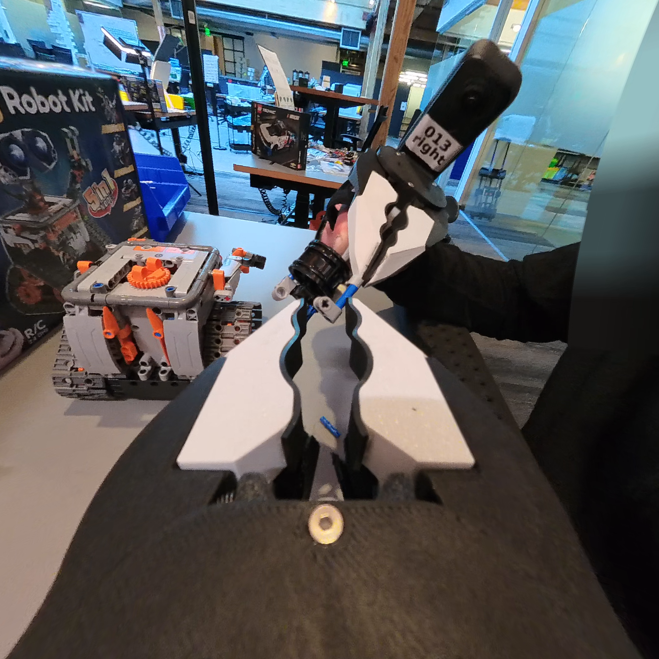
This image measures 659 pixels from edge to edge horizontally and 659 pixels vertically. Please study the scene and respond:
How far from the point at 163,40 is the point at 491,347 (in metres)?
3.505

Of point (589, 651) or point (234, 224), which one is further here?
point (234, 224)

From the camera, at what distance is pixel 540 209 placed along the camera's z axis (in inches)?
142.73

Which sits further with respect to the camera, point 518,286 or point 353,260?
point 518,286

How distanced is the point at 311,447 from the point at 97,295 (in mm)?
198

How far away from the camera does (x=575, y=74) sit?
109.34 inches

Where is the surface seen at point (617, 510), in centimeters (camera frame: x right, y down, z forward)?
(20.9, 13.1, 20.4)

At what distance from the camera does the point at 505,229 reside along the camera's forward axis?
3.615m

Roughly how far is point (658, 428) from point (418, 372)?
9.50 inches

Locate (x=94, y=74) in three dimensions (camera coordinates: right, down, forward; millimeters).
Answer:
(-260, -282, 309)

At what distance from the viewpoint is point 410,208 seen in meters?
0.211

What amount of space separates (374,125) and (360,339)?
3.145 metres

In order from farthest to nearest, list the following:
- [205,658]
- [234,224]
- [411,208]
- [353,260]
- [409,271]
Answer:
[234,224]
[409,271]
[411,208]
[353,260]
[205,658]

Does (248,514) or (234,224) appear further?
(234,224)

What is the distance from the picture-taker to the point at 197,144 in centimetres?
374.0

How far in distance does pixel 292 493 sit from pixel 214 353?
0.430 ft

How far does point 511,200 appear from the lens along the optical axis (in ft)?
12.092

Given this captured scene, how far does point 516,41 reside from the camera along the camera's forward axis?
315.9 centimetres

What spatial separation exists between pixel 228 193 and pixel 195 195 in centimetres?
35.2

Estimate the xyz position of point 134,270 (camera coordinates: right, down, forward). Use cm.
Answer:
(-14.4, -4.3, 20.7)

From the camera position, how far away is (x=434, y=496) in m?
0.058

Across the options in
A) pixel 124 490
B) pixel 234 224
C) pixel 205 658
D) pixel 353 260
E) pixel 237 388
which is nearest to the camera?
pixel 205 658

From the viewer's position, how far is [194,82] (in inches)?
45.69
